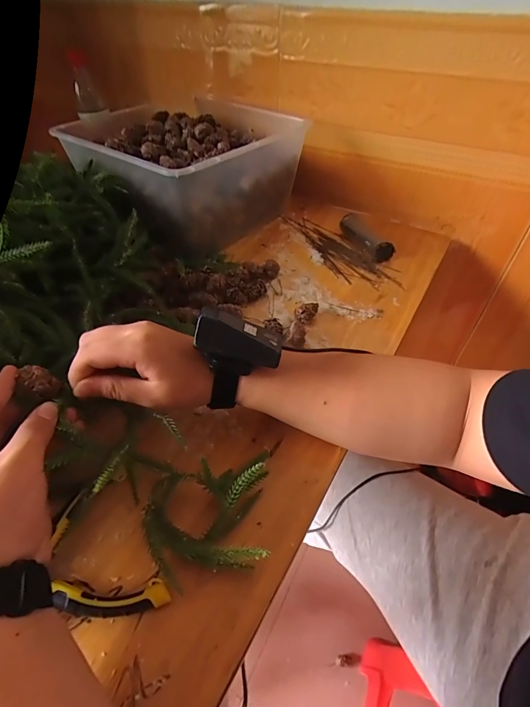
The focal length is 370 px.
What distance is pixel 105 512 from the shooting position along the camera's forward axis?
30.3cm

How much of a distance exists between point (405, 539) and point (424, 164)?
564 millimetres

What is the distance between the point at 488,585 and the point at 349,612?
1.862ft

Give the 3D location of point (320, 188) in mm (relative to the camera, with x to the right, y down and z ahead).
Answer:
(104, -313, 696)

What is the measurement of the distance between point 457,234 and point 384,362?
0.420 m

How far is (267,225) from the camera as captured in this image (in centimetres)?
66.3

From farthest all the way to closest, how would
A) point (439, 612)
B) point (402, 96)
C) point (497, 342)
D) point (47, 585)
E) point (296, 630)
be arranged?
1. point (296, 630)
2. point (497, 342)
3. point (402, 96)
4. point (439, 612)
5. point (47, 585)

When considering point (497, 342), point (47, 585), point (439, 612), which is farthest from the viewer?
point (497, 342)

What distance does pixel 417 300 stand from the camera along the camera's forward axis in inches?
20.14

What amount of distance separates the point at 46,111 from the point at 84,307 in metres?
0.840

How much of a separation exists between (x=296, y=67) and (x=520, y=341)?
2.077 ft

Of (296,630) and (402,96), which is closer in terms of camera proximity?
(402,96)

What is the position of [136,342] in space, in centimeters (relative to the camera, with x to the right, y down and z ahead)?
(-9.8, -0.9, 28.1)

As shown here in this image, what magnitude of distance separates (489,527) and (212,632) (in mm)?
385

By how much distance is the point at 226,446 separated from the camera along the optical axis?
35.2 cm

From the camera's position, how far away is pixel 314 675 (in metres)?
0.781

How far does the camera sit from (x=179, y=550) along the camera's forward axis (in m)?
0.283

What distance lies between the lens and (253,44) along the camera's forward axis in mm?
639

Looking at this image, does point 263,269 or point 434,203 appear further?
point 434,203

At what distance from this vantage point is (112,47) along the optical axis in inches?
28.35

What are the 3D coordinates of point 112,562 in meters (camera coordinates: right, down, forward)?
(-0.117, 0.160, 0.282)

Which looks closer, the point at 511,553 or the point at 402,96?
the point at 511,553

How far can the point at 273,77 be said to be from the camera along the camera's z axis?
0.656m
